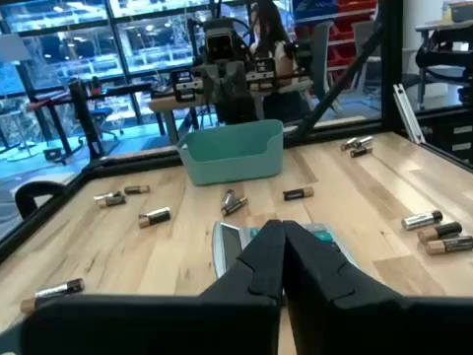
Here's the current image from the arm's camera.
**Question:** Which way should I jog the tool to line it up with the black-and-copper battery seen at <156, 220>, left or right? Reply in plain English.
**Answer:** Left, as far as I can tell.

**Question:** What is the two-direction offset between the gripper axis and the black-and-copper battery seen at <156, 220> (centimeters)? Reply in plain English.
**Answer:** It's 14.2 centimetres left and 13.9 centimetres down.

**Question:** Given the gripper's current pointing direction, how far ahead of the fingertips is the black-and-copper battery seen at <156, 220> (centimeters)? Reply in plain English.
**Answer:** It's 28.4 centimetres.

